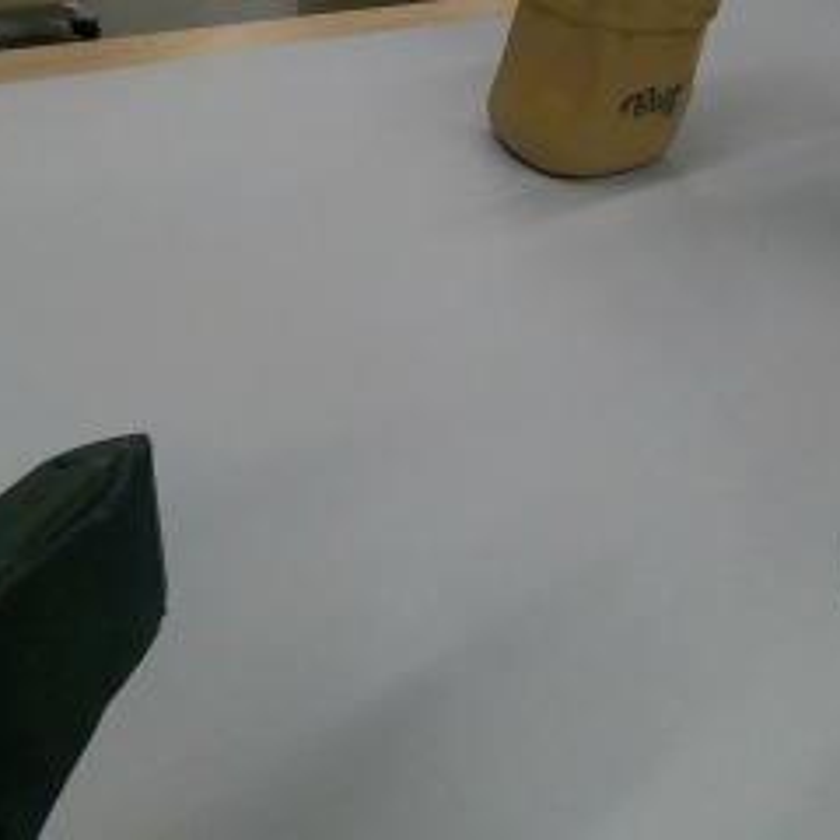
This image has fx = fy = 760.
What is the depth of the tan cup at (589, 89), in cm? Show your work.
Physical size ≈ 8.2 cm
Endpoints: (491, 89), (691, 89)
Apparent size = 691 − 491 = 200 px
Depth = focal length × physical size / apparent size = 760 × 8.2 / 200 = 31.2 cm
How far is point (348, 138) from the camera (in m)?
0.326
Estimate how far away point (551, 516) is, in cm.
19.0
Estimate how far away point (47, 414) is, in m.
0.198
